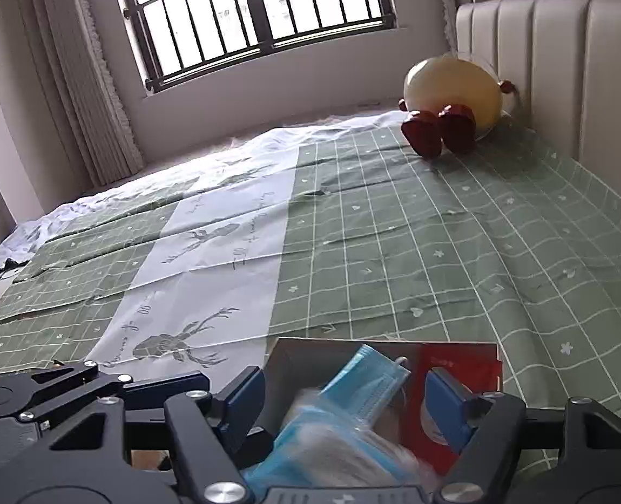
- Any box in view?
- yes
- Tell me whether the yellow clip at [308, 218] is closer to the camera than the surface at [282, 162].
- This photo doesn't show any yellow clip.
- Can you see a green checked bedspread?
- yes
